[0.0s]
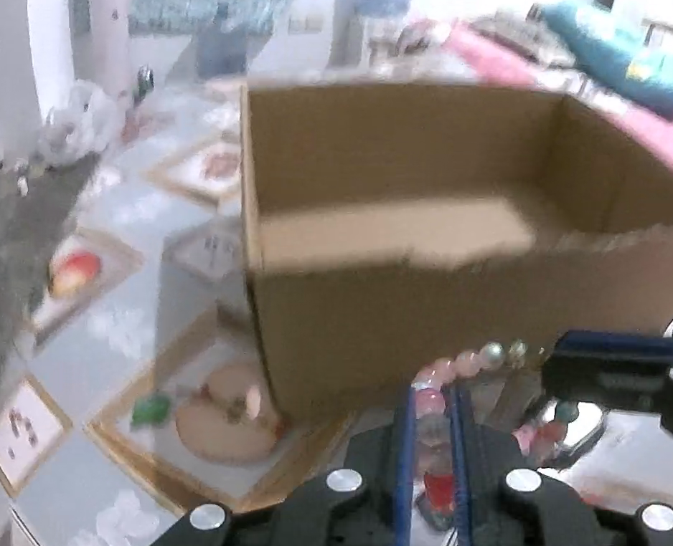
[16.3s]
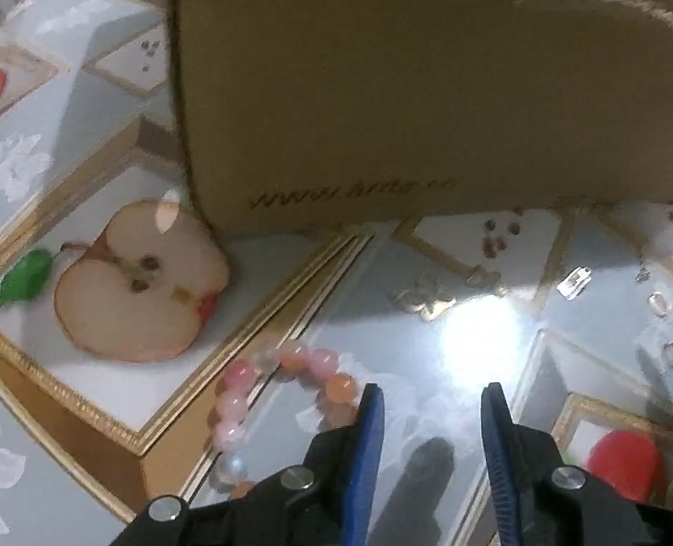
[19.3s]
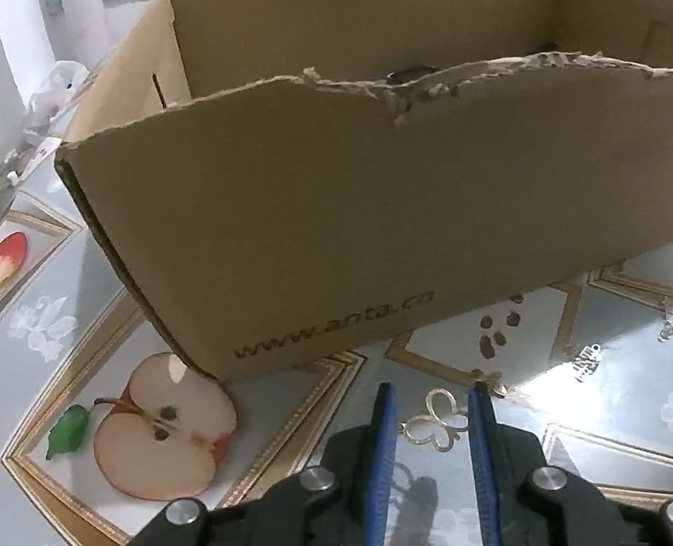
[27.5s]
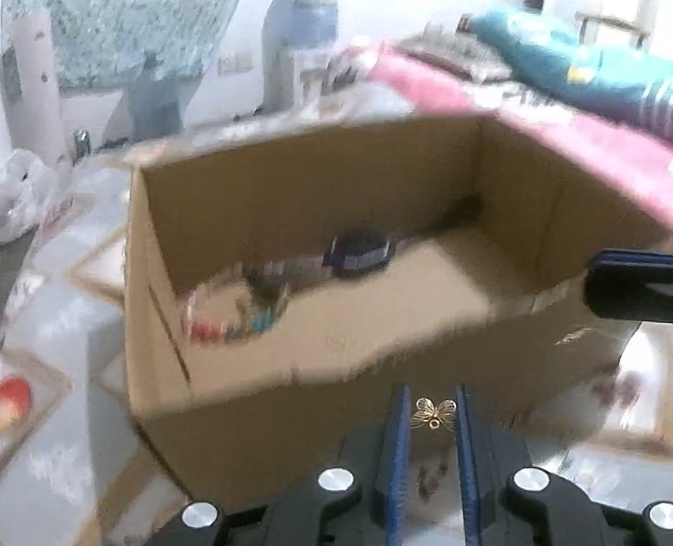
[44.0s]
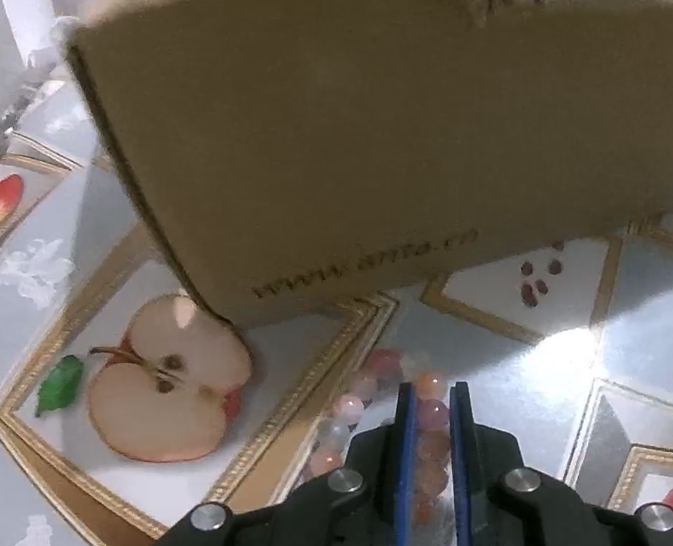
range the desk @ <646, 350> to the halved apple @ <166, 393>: 17.7 cm
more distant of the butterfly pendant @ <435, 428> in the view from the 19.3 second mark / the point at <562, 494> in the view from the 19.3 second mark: the butterfly pendant @ <435, 428> in the view from the 19.3 second mark
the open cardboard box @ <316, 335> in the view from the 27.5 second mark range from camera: 31.2 cm
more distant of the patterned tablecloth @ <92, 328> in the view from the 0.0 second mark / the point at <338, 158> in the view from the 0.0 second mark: the point at <338, 158> in the view from the 0.0 second mark
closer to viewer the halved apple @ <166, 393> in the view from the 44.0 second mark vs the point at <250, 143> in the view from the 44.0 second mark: the point at <250, 143> in the view from the 44.0 second mark
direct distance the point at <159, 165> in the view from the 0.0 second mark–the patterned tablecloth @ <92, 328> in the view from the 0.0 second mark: 23.1 cm
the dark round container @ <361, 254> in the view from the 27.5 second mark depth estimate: 35.9 cm
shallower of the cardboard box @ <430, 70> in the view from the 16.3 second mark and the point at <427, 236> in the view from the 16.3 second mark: the cardboard box @ <430, 70> in the view from the 16.3 second mark
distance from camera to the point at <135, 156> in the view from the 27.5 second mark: 60.7 cm
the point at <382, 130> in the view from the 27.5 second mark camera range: 34.7 cm
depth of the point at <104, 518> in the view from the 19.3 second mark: 13.9 cm
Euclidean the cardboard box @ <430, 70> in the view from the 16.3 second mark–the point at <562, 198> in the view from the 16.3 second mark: 11.4 cm
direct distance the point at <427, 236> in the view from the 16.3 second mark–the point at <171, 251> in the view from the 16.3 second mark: 10.0 cm
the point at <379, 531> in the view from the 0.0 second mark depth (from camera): 6.7 cm
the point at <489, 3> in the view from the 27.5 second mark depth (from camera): 223.1 cm
